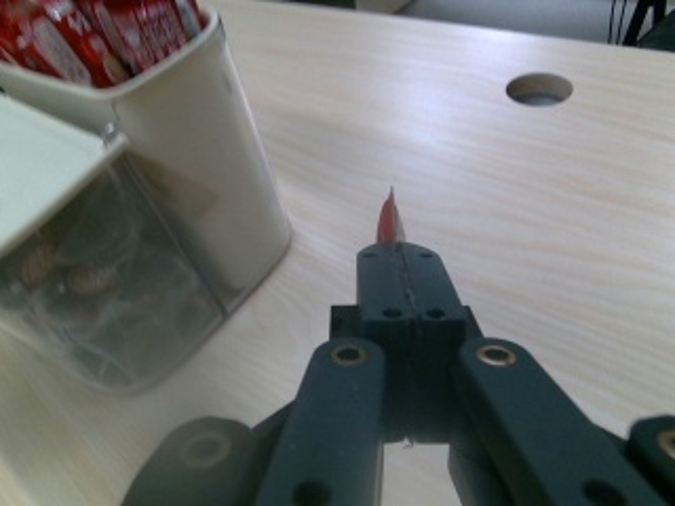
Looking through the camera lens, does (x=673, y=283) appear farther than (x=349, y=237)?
No

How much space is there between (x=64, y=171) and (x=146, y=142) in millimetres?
31

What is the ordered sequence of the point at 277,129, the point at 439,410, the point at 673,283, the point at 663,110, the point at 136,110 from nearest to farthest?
the point at 439,410, the point at 136,110, the point at 673,283, the point at 663,110, the point at 277,129

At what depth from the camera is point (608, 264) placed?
0.776 ft

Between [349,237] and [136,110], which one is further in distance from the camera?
[349,237]

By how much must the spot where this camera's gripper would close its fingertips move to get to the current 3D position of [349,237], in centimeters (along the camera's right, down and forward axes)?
(-0.5, -1.6, 17.5)

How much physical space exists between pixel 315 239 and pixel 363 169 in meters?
0.070

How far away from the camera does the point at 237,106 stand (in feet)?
0.709

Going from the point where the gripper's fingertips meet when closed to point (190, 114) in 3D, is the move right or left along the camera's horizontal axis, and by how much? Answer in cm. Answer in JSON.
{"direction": "left", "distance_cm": 7.4}

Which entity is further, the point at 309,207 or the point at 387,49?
the point at 387,49

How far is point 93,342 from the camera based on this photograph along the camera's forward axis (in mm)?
216

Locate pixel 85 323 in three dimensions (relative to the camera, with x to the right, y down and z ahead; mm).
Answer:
(-111, 31, 206)

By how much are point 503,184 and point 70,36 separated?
0.242m

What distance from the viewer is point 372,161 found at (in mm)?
333

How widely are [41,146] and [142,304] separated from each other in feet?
0.258

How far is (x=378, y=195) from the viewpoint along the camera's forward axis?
1.007 ft

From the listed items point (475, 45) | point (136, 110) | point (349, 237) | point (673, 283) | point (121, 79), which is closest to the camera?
point (136, 110)

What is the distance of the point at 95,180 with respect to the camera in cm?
17.9

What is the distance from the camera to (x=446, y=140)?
0.332 metres

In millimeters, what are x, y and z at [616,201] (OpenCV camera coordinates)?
(165, -31, 264)

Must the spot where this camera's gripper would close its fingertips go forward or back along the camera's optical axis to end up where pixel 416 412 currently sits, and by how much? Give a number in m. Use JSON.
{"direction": "back", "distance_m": 0.029}

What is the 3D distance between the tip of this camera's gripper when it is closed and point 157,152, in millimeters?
124

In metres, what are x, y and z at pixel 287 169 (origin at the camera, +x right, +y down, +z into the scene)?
(-0.037, -0.062, 0.345)

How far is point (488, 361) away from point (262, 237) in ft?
0.667

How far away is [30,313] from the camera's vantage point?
19.0cm

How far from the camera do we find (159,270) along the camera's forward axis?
0.217 m

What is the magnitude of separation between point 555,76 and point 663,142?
0.109 m
